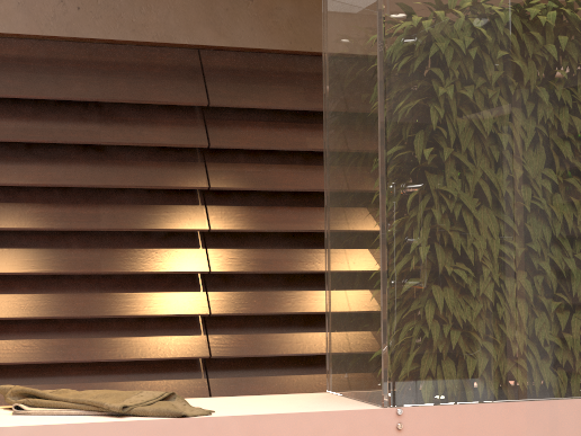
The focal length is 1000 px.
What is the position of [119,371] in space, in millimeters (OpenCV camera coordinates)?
(-753, 677, 4361)

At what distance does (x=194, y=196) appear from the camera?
4.54m

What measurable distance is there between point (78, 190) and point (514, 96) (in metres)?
2.22

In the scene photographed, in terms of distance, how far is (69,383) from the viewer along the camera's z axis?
425cm

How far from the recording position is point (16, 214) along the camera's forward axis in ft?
13.7

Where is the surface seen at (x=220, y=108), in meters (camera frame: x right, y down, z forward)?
(-0.33, -0.51, 4.63)

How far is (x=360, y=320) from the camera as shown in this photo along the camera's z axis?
2.70 meters

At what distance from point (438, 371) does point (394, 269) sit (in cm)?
29

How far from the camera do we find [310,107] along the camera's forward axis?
4.69m

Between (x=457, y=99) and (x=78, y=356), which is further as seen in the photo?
(x=78, y=356)

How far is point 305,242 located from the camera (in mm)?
4725

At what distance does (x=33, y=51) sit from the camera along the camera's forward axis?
434cm

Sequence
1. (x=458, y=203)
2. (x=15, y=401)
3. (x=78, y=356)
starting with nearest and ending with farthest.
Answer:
(x=15, y=401)
(x=458, y=203)
(x=78, y=356)

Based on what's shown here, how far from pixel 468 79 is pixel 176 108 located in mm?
2082

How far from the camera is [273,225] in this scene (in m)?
4.60

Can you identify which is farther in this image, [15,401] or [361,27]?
[361,27]

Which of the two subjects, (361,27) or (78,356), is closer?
(361,27)

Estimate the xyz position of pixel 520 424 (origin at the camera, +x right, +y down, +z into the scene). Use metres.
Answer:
(0.61, 0.55, 2.73)

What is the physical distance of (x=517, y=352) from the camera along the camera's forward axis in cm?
273

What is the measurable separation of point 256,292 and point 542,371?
202 cm

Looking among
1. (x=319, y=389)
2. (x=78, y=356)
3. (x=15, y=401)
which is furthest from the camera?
(x=319, y=389)

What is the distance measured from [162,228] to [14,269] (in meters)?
0.68

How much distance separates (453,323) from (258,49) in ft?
7.78
